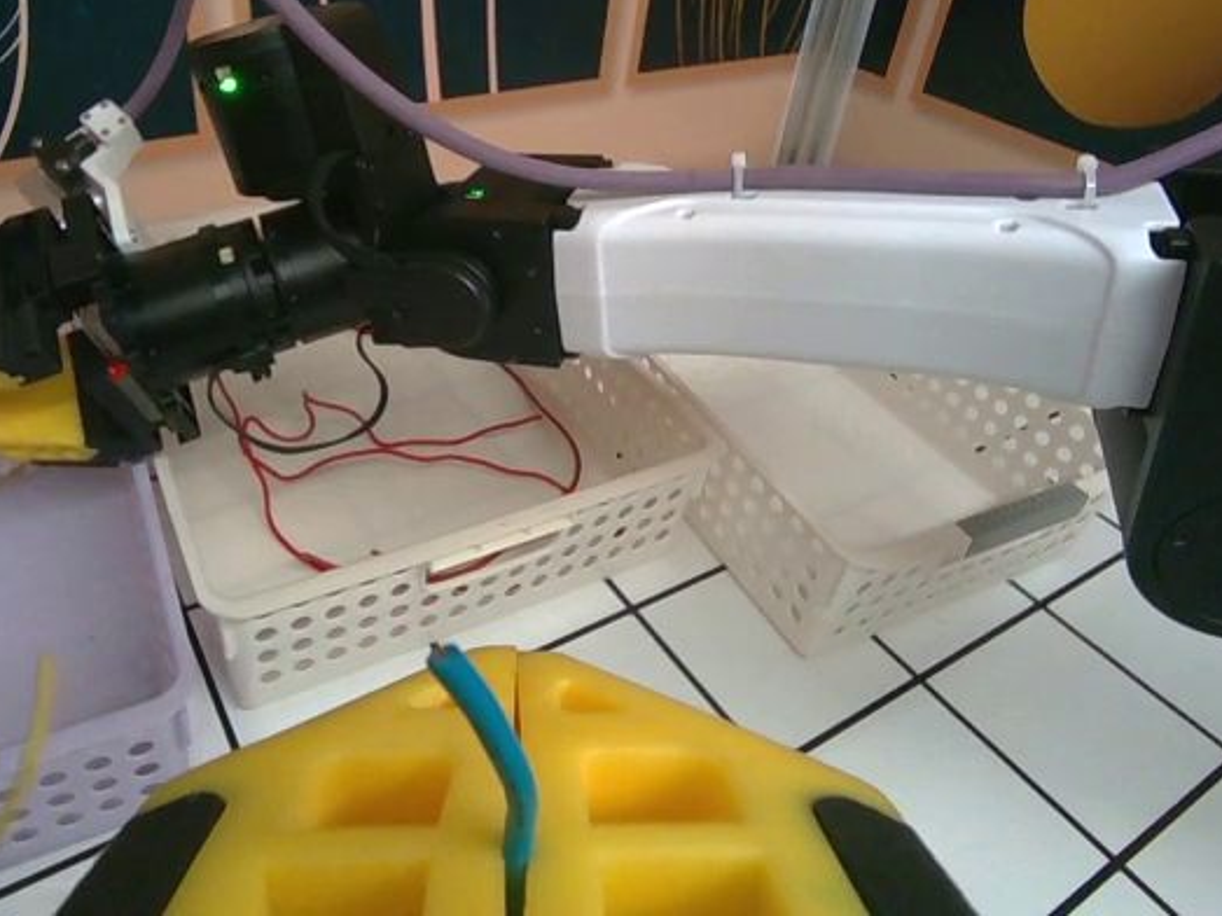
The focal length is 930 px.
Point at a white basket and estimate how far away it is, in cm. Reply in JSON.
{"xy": [870, 496], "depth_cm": 54.9}
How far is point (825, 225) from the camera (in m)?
0.272
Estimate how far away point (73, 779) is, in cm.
32.5
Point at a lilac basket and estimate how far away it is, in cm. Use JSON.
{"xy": [50, 564], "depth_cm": 46.1}
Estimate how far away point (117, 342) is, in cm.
33.8
